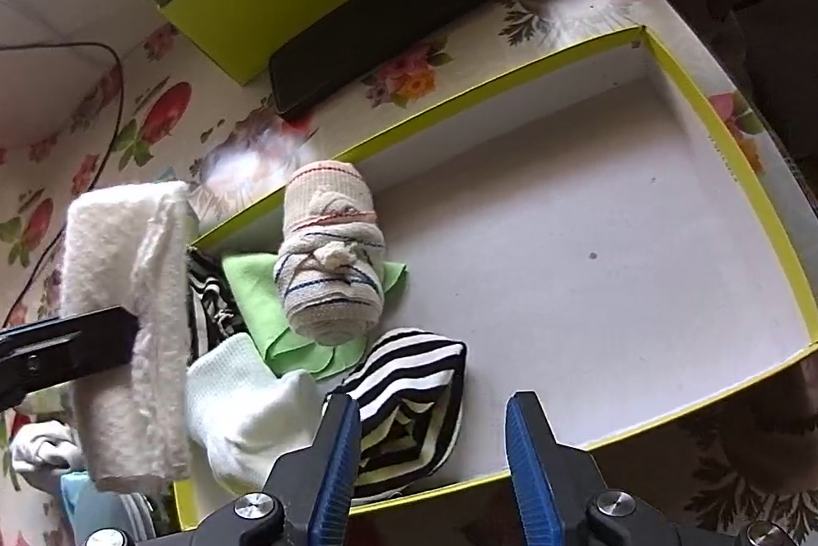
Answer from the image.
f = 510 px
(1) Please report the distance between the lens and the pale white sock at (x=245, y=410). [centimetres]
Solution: 20.2 centimetres.
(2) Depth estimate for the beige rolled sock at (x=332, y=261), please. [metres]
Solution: Estimated at 0.197 metres.
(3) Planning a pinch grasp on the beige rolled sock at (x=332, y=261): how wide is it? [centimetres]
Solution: That'd be about 4.6 centimetres.
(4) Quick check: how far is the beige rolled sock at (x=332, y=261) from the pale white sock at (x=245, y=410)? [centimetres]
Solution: Looks like 7.5 centimetres.
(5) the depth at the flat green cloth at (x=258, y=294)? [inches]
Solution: It's about 9.6 inches away.
